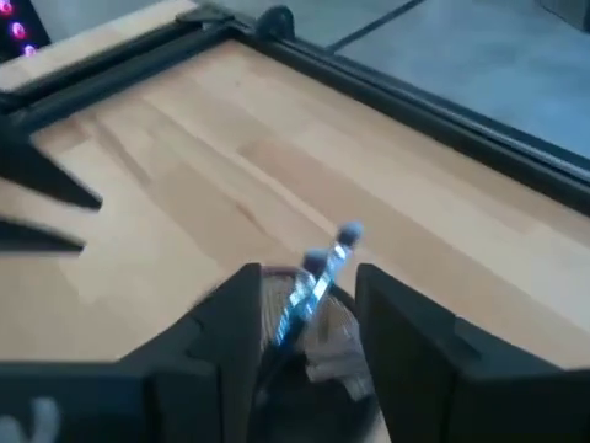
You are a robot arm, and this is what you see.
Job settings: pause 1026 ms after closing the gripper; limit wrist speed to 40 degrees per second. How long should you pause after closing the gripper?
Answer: You should pause for 1026 ms after closing the gripper.
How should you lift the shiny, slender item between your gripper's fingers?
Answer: Close your fingers gently around it and raise it slowly so you don't tip the round container.
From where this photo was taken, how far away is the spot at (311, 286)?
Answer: Somewhere near 0.180 meters.
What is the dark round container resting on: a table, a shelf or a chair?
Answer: Table
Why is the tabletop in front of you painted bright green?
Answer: It isn't; it's light brown wood.
